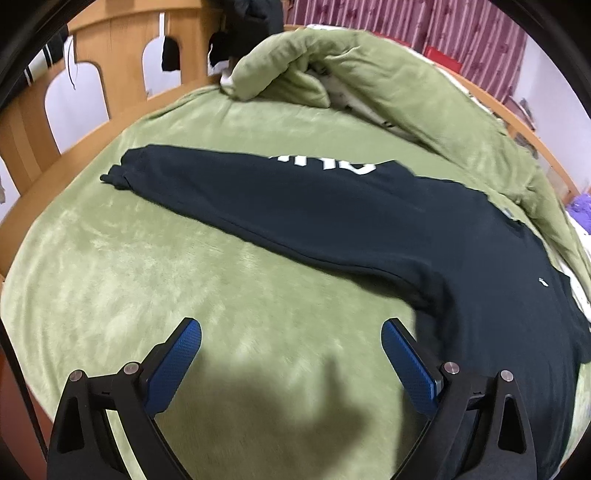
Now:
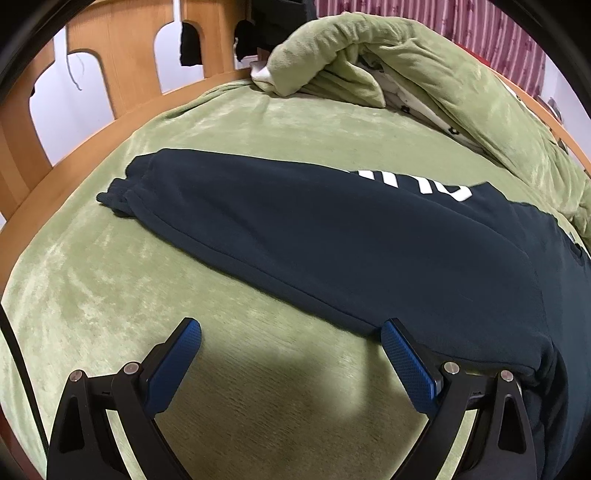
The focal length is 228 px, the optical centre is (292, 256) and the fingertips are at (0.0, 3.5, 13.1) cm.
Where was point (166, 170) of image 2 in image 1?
[152, 159]
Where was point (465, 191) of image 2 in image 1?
[369, 167]
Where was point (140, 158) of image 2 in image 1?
[131, 150]
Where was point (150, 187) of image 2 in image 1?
[142, 170]
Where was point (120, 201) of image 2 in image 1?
[120, 178]
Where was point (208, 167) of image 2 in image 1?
[180, 157]
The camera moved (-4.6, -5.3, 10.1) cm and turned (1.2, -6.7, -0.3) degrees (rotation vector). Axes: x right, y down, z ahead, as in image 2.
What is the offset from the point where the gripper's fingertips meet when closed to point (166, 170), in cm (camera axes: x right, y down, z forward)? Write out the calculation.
In image 1: (152, 159)
Lens distortion: too large to triangulate
Depth ~ 19.2 cm
Right of the camera ~ -12.7 cm
Down from the camera ~ -8.7 cm
Offset = (right, down, depth) - fingertips = (-12.7, -8.7, 19.2) - (0.0, 3.5, 13.1) = (-12.7, -12.2, 6.1) cm
If I closed now, would that point be between the fingertips? no
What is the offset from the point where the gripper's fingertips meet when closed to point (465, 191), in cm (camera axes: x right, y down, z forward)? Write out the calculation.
In image 1: (369, 167)
Lens distortion: too large to triangulate
Depth ~ 20.2 cm
Right of the camera ~ 20.3 cm
Down from the camera ~ -7.7 cm
Offset = (right, down, depth) - fingertips = (20.3, -7.7, 20.2) - (0.0, 3.5, 13.1) = (20.3, -11.2, 7.1) cm
If I closed now, would that point be between the fingertips? no
